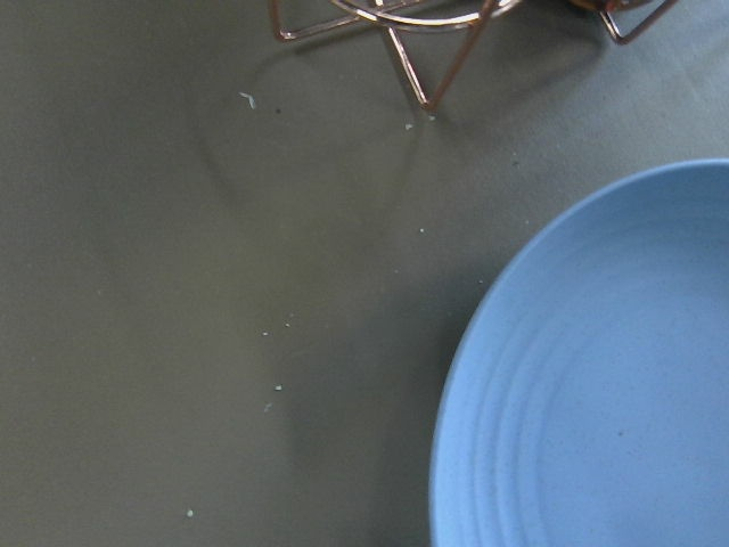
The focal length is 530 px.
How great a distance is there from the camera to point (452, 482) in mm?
173

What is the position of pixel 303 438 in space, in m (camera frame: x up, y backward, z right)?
(-0.057, -0.187, -0.022)

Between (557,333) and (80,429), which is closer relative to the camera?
(80,429)

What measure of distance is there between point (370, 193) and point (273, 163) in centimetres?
3.8

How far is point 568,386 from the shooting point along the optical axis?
0.198m

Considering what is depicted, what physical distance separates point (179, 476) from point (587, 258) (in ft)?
0.538

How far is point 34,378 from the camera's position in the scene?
178mm

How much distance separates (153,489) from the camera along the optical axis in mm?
178

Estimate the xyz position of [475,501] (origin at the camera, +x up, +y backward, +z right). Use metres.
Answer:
(-0.076, -0.180, 0.037)

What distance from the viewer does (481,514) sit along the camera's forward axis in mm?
180

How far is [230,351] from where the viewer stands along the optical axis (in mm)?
187

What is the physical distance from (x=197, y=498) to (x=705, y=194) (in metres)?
0.212

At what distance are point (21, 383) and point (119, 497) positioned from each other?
0.051 meters

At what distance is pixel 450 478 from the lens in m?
0.171

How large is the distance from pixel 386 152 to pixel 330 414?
0.329 feet

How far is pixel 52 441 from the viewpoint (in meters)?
0.176

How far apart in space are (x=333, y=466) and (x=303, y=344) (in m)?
0.044

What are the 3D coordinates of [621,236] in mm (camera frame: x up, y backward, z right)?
(15, -198, 96)

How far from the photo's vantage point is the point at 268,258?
193 mm
